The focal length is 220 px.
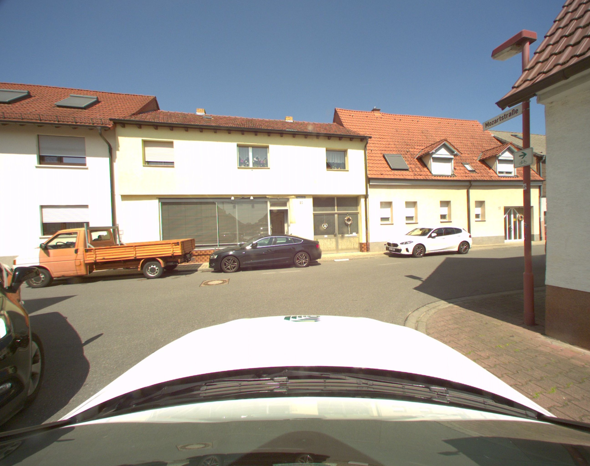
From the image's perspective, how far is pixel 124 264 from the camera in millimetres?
7944

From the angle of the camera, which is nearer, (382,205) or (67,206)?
(67,206)

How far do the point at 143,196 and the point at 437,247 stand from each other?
14.3 meters

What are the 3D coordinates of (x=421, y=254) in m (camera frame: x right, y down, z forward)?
(5.83, 1.05, 10.51)

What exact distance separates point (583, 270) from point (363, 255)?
9225 mm

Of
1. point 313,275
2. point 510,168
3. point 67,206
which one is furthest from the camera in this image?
point 67,206

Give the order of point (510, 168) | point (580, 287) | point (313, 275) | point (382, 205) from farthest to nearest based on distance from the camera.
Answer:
point (382, 205), point (313, 275), point (510, 168), point (580, 287)

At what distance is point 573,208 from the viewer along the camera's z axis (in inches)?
107

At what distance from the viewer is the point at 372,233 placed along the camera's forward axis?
1288 centimetres

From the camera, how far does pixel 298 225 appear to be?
12.0 meters

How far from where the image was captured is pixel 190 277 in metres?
7.75

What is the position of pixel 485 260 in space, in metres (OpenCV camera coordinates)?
(7.31, 1.11, 8.68)

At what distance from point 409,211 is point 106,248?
48.7 ft

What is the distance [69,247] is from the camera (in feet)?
23.9

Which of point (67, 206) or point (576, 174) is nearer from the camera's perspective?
point (576, 174)

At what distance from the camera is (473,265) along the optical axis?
7.72m

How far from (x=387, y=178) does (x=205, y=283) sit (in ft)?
35.9

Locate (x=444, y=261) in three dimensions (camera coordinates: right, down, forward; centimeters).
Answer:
(585, 117, 891)

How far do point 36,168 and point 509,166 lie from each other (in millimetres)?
15823

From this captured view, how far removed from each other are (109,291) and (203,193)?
5881 mm

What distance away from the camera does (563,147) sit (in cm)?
280

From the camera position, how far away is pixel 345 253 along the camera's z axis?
494 inches

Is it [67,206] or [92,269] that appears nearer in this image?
[92,269]
